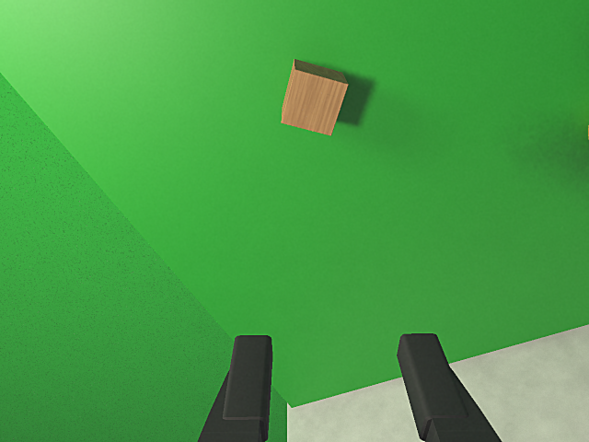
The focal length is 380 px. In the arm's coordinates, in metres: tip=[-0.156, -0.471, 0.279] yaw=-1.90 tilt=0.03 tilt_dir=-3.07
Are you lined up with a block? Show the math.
Block: at (313, 98)
Where the gripper would land: (304, 92)
Gap right in the image ≈ 0.007 m
Gap up in the image ≈ -0.006 m
Image right, in the arm's axes = (cos(yaw), sin(yaw)) = (cos(-1.90), sin(-1.90)) = (-0.323, -0.946)
Image up, in the arm's axes = (-sin(yaw), cos(yaw)) = (0.946, -0.323)
Move = gap right * image right + gap up * image up = 0.007 * (-0.323, -0.946) + (-0.006) * (0.946, -0.323) = (-0.008, -0.005) m
Goal = tip + move = (-0.156, -0.471) + (-0.008, -0.005) = (-0.164, -0.476) m
Distance to move = sqrt((-0.008)^2 + (-0.005)^2) = 0.009 m
Lined up (within 0.02 m)? 0.009 < 0.02, so yes
